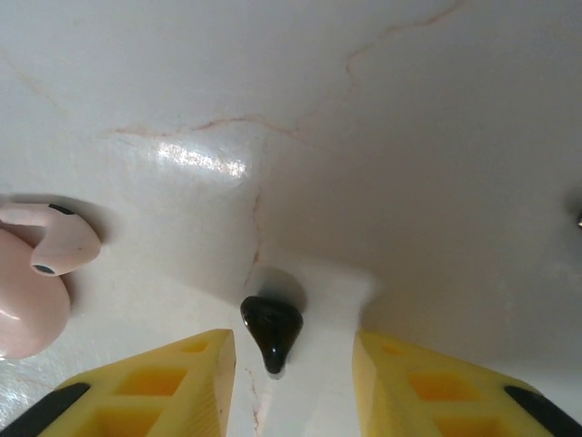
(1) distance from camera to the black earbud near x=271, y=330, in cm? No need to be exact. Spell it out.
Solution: nine centimetres
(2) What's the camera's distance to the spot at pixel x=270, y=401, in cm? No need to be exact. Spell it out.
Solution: twelve centimetres
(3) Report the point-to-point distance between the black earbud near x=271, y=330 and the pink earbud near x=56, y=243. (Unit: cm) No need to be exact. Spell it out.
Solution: six centimetres
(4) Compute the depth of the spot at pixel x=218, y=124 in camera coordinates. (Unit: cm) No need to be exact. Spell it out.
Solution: seven centimetres
